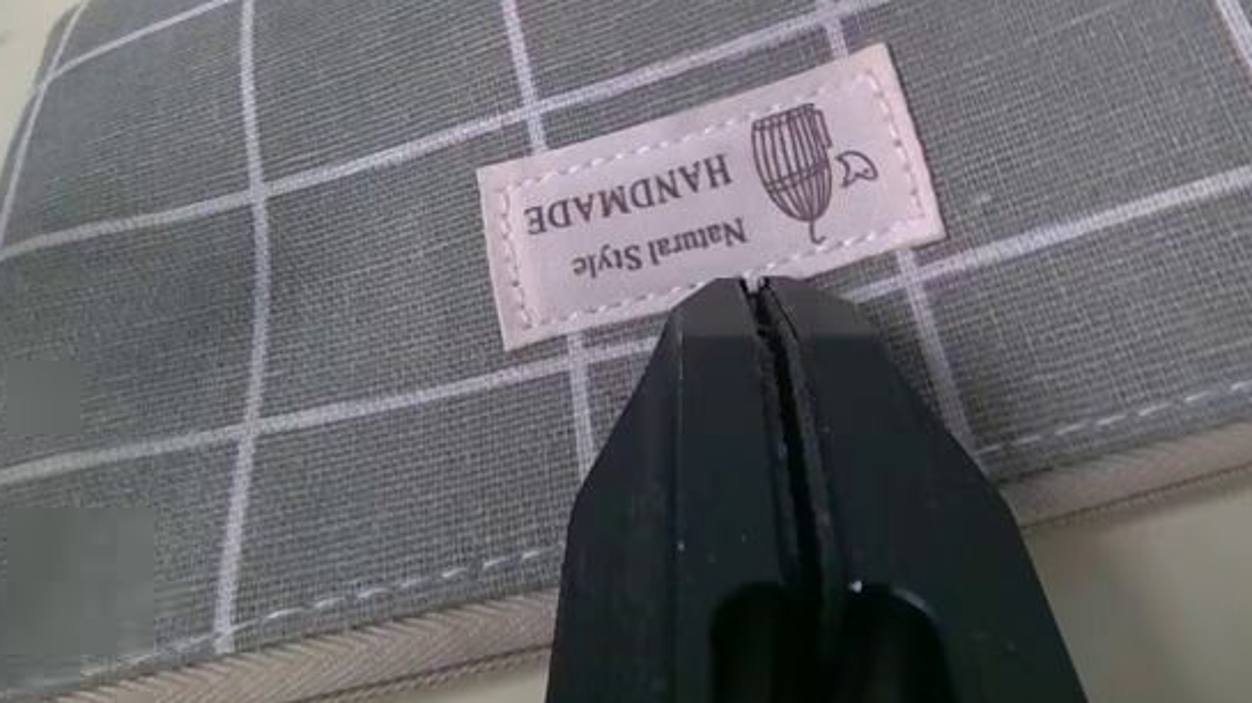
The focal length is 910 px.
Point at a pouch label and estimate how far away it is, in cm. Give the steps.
Location: (710, 194)
Edges: (487, 260), (918, 138)
Size in the image = sqrt((918 - 487)^2 + (260 - 138)^2) = 448 px
Actual size ≈ 5.3 cm
Distance from the camera = focal length * actual size / size in the image = 910 * 5.3 / 448 = 10.8 cm
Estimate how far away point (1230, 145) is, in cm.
9.0
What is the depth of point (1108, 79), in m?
0.10
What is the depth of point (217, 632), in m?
0.10
